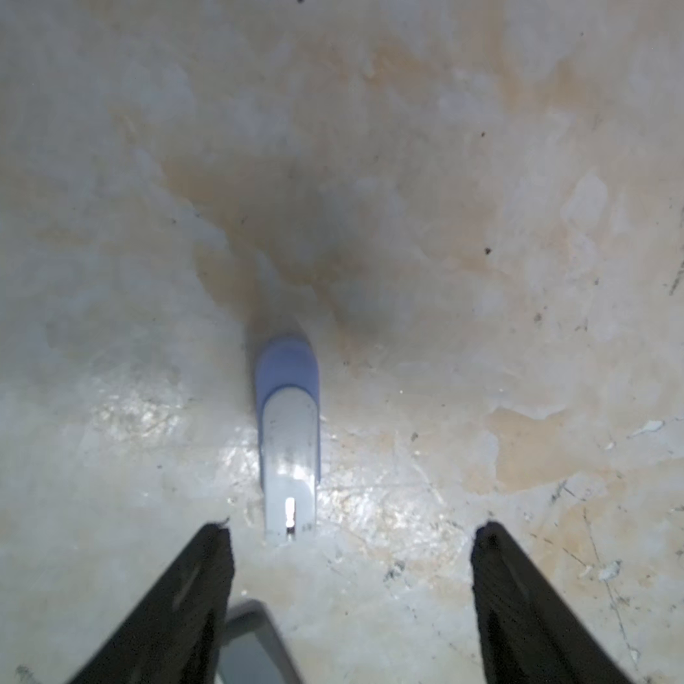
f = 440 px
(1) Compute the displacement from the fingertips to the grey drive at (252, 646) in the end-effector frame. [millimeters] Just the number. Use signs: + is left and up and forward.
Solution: [+36, -70, +15]
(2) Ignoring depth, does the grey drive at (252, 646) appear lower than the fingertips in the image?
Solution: yes
